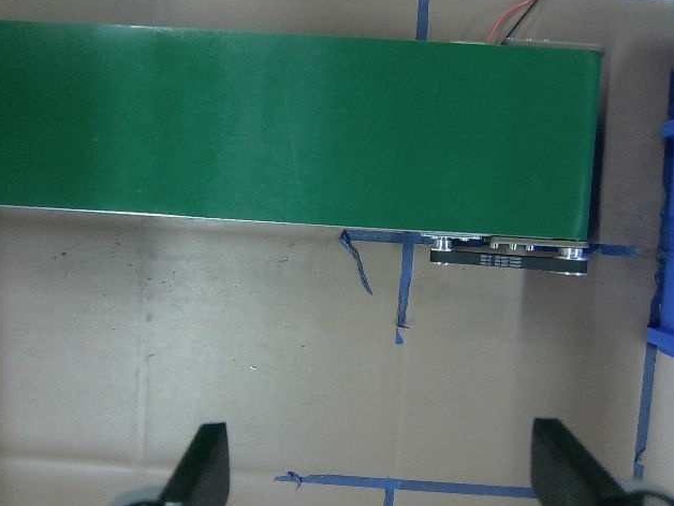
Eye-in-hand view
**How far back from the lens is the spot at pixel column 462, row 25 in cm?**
45.7 cm

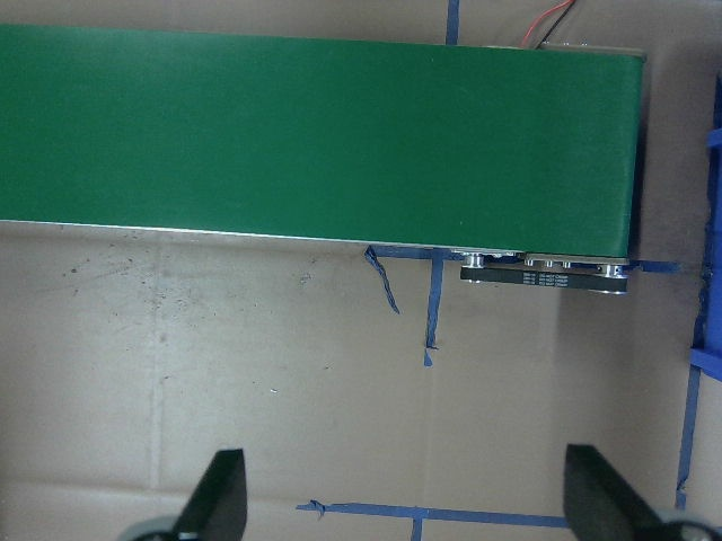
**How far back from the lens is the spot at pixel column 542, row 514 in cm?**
48.2 cm

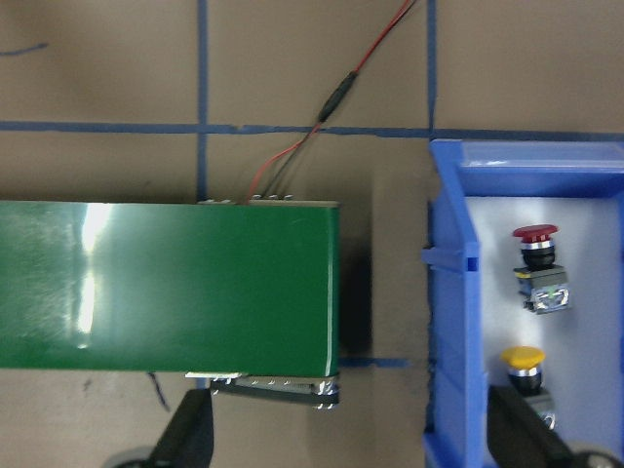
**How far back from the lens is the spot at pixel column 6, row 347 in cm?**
39.6 cm

